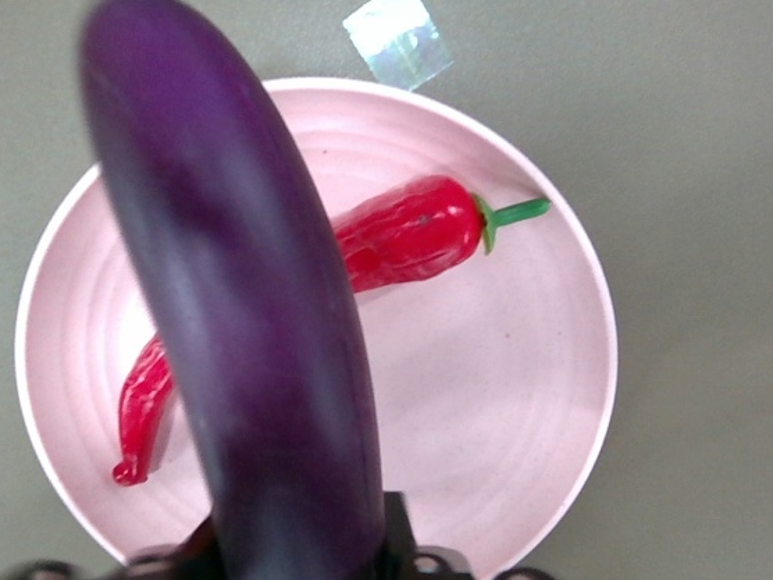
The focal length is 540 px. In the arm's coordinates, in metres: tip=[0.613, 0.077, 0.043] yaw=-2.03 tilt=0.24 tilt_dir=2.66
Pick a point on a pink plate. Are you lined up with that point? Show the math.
Pink plate: pixel (509, 392)
Going straight down, the gripper lands at: (320, 436)
Offset right in the image ≈ 0.070 m
Offset up in the image ≈ 0.021 m
Image right, in the arm's axes = (cos(yaw), sin(yaw)) = (cos(-2.03), sin(-2.03)) = (-0.443, -0.896)
Image up, in the arm's axes = (-sin(yaw), cos(yaw)) = (0.896, -0.443)
Move = offset right * image right + offset up * image up = 0.070 * (-0.443, -0.896) + 0.021 * (0.896, -0.443) = (-0.012, -0.072) m
Goal = tip + move = (0.613, 0.077) + (-0.012, -0.072) = (0.601, 0.005) m
Distance to move = sqrt((-0.012)^2 + (-0.072)^2) = 0.073 m
Lined up (within 0.02 m)? 0.073 >= 0.02, so no
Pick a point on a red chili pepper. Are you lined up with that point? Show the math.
Red chili pepper: pixel (405, 232)
Going straight down, the gripper lands at: (320, 436)
Offset right in the image ≈ 0.029 m
Offset up in the image ≈ 0.083 m
Image right, in the arm's axes = (cos(yaw), sin(yaw)) = (cos(-2.03), sin(-2.03)) = (-0.443, -0.896)
Image up, in the arm's axes = (-sin(yaw), cos(yaw)) = (0.896, -0.443)
Move = offset right * image right + offset up * image up = 0.029 * (-0.443, -0.896) + 0.083 * (0.896, -0.443) = (0.062, -0.063) m
Goal = tip + move = (0.613, 0.077) + (0.062, -0.063) = (0.675, 0.014) m
Distance to move = sqrt(0.062^2 + (-0.063)^2) = 0.088 m
Lined up (within 0.02 m)? 0.088 >= 0.02, so no
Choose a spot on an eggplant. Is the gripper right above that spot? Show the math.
Eggplant: pixel (246, 366)
Going straight down, the gripper lands at: (320, 436)
Offset right in the image ≈ -0.007 m
Offset up in the image ≈ 0.070 m
Image right, in the arm's axes = (cos(yaw), sin(yaw)) = (cos(-2.03), sin(-2.03)) = (-0.443, -0.896)
Image up, in the arm's axes = (-sin(yaw), cos(yaw)) = (0.896, -0.443)
Move = offset right * image right + offset up * image up = -0.007 * (-0.443, -0.896) + 0.070 * (0.896, -0.443) = (0.066, -0.025) m
Goal = tip + move = (0.613, 0.077) + (0.066, -0.025) = (0.679, 0.052) m
Distance to move = sqrt(0.066^2 + (-0.025)^2) = 0.071 m
Lined up (within 0.02 m)? 0.071 >= 0.02, so no
